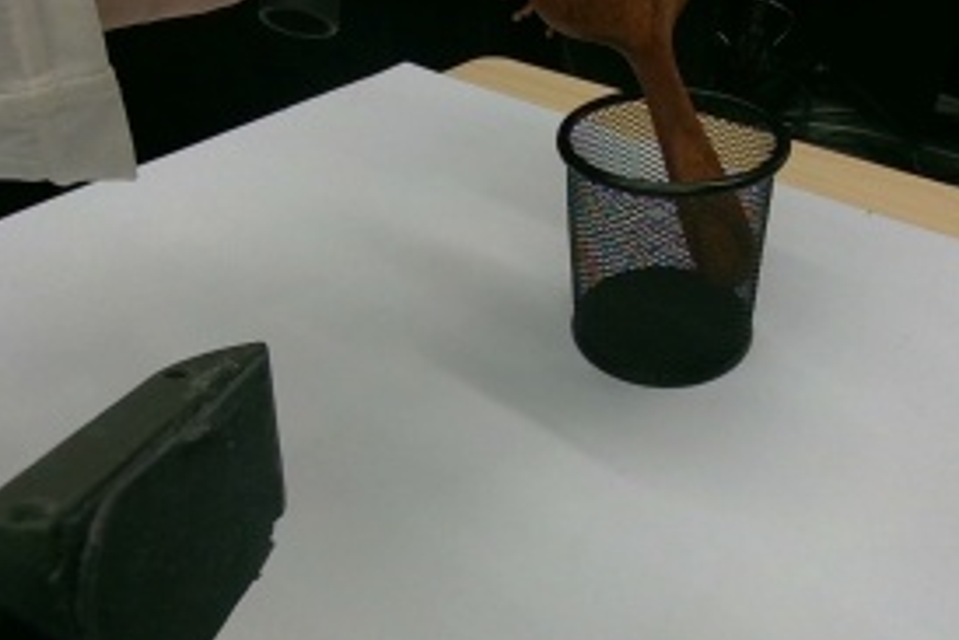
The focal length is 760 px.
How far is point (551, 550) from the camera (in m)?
0.263
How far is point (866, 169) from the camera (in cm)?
50.4
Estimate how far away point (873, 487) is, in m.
0.280
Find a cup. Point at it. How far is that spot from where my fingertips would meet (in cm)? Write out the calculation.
Where the fingertips would meet: pixel (625, 382), depth ~ 11.2 cm
Cup: pixel (663, 299), depth ~ 29.8 cm
Forward = object depth - fingertip depth = 29.8 - 11.2 = 18.6 cm
Right of the fingertips ~ 3.0 cm
Down from the fingertips ~ -1.9 cm
Total distance = sqrt(forward**2 + right**2 + down**2) = sqrt(18.6**2 + 3.0**2 + (-1.9)**2) = 18.9 cm
